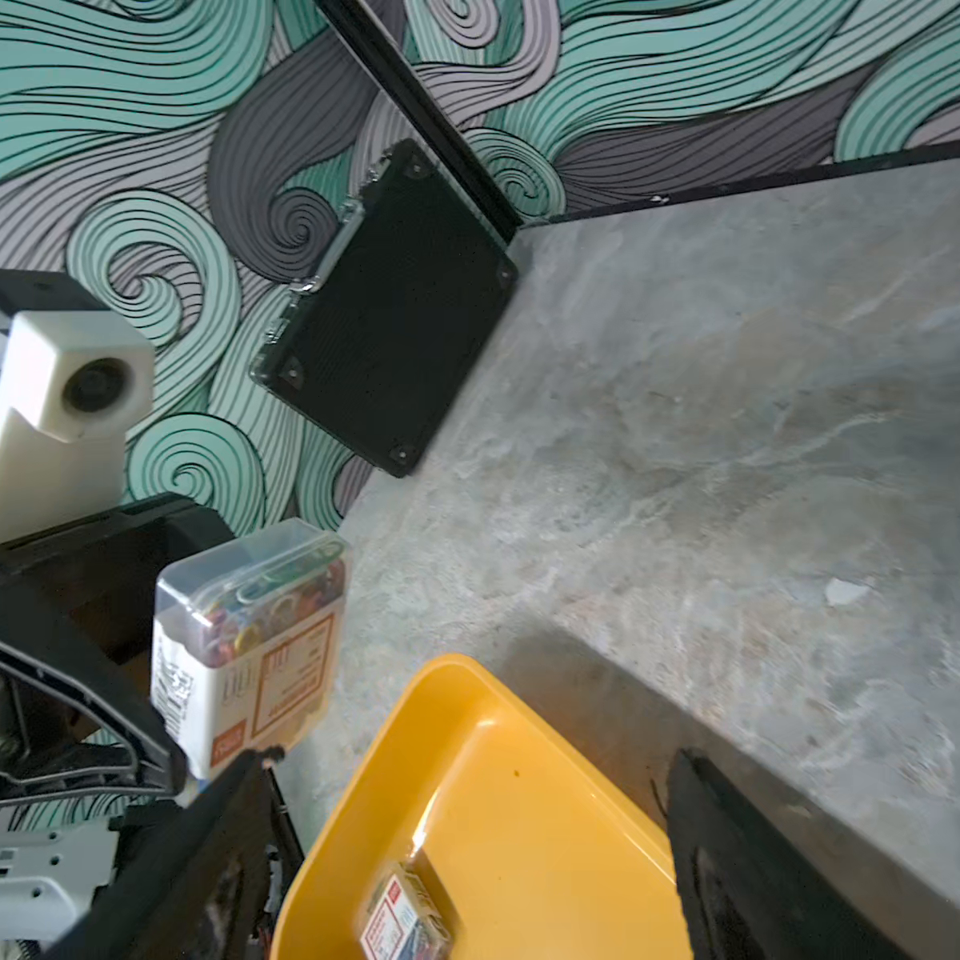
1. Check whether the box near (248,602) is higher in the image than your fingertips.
yes
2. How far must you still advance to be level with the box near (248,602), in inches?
1.7 inches
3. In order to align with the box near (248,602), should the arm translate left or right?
left
